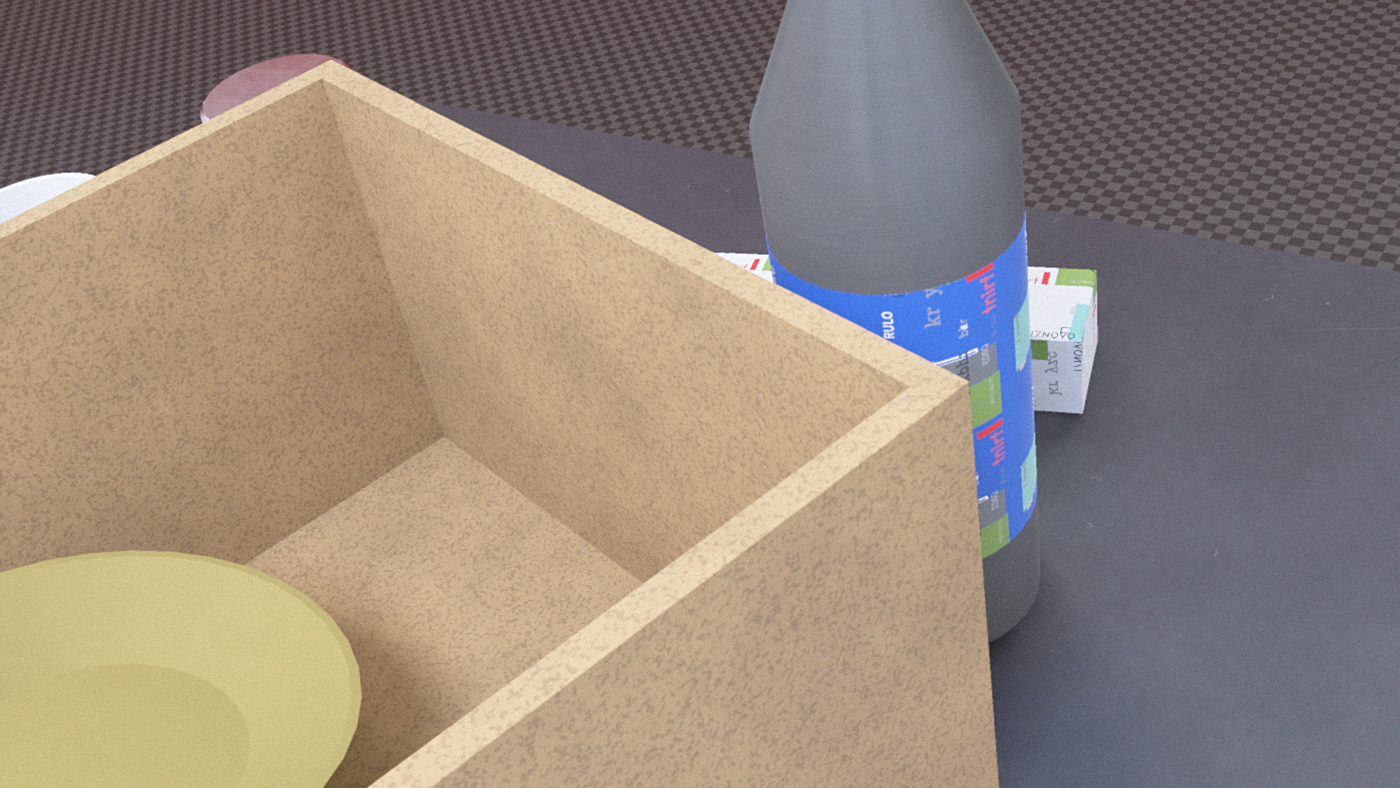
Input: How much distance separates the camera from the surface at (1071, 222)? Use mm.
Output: 723
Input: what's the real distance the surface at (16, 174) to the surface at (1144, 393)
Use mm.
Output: 2144
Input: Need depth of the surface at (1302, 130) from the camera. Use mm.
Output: 1928
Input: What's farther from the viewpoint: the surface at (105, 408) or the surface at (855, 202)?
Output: surface at (105, 408)
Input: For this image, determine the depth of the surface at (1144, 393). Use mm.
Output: 626
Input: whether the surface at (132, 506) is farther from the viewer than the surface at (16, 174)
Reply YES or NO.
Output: NO.
